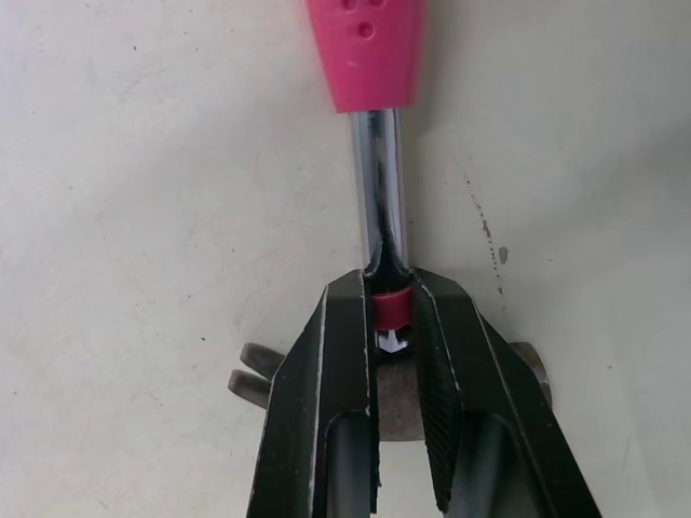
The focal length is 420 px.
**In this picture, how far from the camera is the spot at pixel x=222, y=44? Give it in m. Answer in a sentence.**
Along the camera's viewing axis, the spot at pixel x=222, y=44 is 0.081 m out.

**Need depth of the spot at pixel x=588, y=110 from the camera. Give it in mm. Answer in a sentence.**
The camera sees the spot at pixel x=588, y=110 at a depth of 84 mm.

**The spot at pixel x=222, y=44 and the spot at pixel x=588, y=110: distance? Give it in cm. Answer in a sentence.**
The distance of the spot at pixel x=222, y=44 from the spot at pixel x=588, y=110 is about 7.4 cm.

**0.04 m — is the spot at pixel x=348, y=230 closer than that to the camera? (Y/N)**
N

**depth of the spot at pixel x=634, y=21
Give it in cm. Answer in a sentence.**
The spot at pixel x=634, y=21 lies at roughly 7.8 cm from the camera.

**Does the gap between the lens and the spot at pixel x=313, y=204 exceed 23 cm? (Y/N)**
N

